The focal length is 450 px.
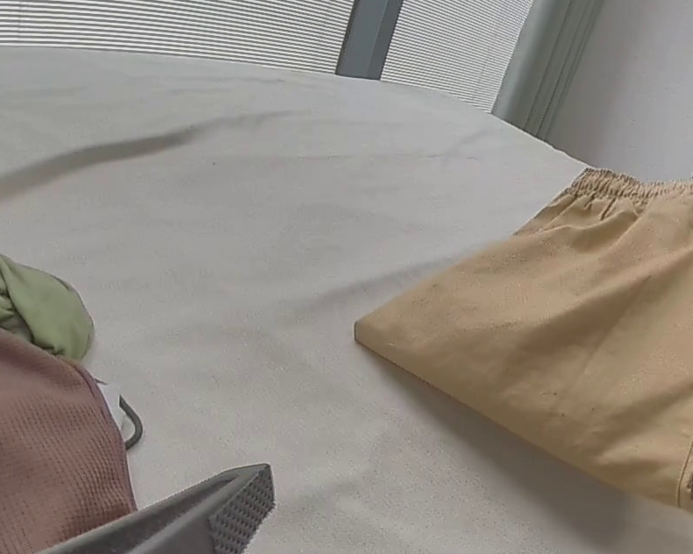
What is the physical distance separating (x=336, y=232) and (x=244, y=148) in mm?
231

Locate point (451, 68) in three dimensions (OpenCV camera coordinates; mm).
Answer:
(388, -829, 1663)

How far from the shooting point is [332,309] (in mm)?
374

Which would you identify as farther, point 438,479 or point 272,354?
point 272,354

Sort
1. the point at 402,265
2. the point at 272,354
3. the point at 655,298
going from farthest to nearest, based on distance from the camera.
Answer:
the point at 402,265 → the point at 272,354 → the point at 655,298

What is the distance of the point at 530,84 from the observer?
1792 mm

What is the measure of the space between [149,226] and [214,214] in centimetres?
6.8

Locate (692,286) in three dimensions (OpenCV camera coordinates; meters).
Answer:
(0.205, 0.009, 0.221)

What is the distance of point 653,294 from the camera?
0.761ft

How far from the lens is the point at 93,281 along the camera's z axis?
13.36 inches

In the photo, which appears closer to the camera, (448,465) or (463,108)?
(448,465)

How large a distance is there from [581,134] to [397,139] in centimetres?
158.7

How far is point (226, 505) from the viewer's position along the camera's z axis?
3.45 inches

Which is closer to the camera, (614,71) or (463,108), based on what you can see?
(463,108)

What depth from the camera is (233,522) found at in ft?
0.296

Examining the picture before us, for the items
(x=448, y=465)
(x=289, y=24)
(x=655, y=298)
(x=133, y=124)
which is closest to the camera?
(x=655, y=298)

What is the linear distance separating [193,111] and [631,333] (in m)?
0.698

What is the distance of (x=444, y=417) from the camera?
0.302 m

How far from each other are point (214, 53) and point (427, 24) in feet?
2.497

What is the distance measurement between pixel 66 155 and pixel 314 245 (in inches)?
11.73

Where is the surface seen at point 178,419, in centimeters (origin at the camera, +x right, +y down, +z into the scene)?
(-10.0, 8.2, 26.4)

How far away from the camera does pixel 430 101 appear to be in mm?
1356

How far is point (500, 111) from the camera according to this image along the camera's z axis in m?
1.835
